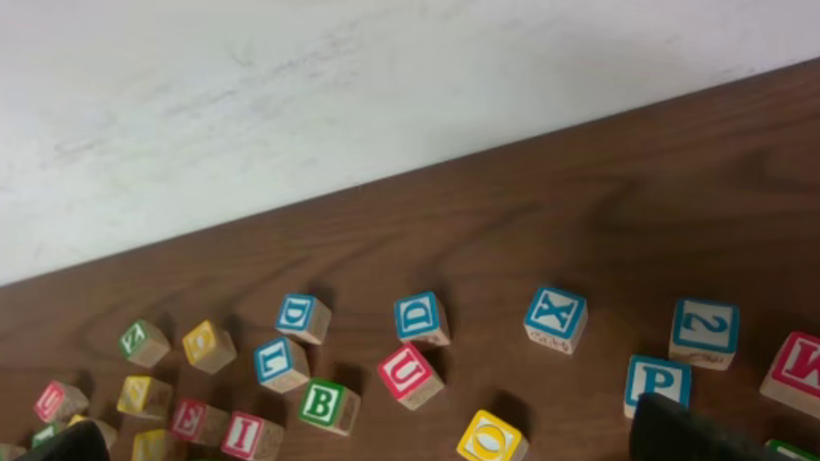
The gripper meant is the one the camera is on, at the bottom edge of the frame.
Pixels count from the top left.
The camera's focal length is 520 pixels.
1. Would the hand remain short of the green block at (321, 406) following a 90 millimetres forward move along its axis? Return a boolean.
true
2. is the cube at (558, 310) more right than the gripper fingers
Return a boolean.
true
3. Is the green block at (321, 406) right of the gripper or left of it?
left
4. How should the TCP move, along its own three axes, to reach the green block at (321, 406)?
left by 24 millimetres / down by 170 millimetres / forward by 218 millimetres
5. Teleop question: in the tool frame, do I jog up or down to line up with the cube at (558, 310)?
down
